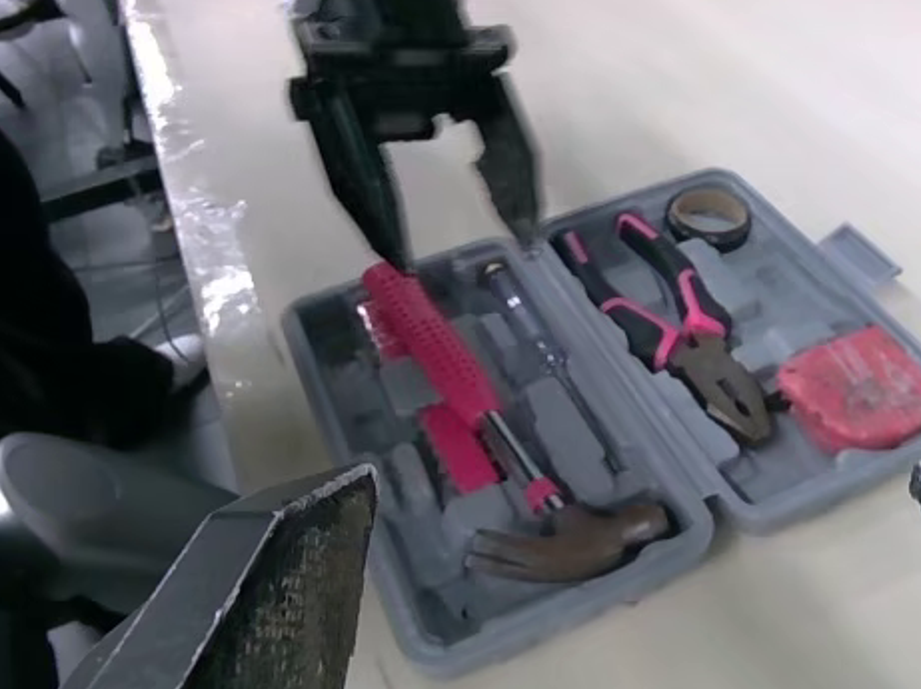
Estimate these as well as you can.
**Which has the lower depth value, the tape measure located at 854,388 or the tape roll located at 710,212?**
tape measure

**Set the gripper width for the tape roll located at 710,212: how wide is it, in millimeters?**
43

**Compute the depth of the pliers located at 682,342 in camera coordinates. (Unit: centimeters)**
33.6

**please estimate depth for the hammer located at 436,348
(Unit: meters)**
0.334

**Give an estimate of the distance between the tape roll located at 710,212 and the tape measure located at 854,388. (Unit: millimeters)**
133

